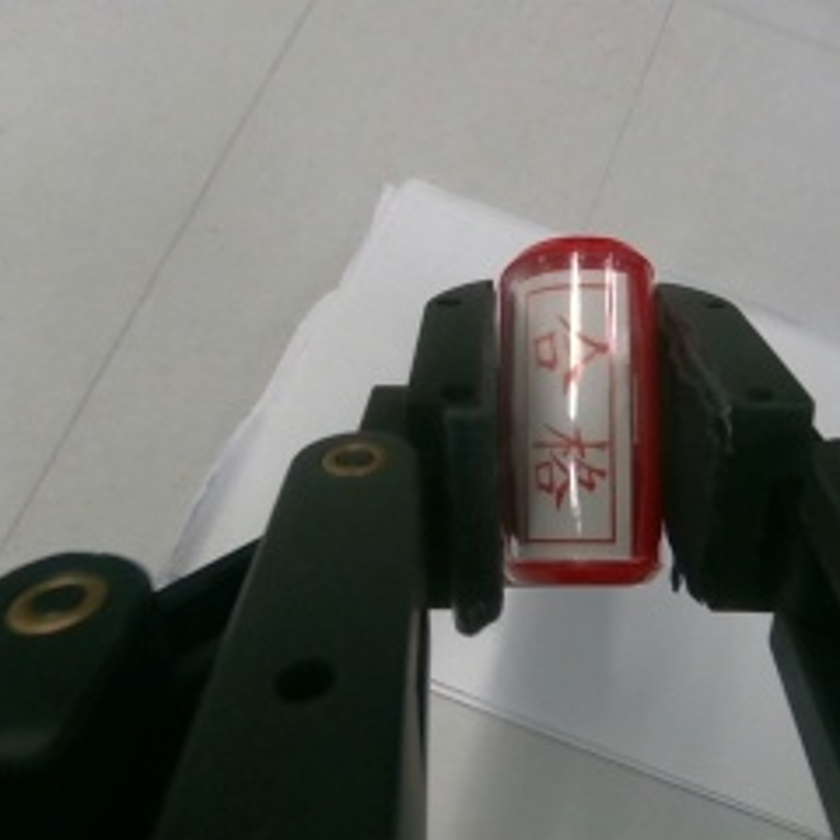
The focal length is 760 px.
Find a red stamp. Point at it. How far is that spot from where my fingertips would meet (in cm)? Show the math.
Where the fingertips would meet: at (555, 387), depth ≈ 10.8 cm
Red stamp: at (579, 421), depth ≈ 10.3 cm
Forward = object depth - fingertip depth = 10.3 - 10.8 = -0.5 cm
Right of the fingertips ≈ 0.3 cm
Down from the fingertips ≈ 0.5 cm
Distance = √(forward² + right² + down²) = √((-0.5)² + 0.3² + 0.5²) = 0.8 cm
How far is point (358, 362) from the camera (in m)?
0.175
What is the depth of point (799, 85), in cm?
21.0
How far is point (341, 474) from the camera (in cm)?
7.8
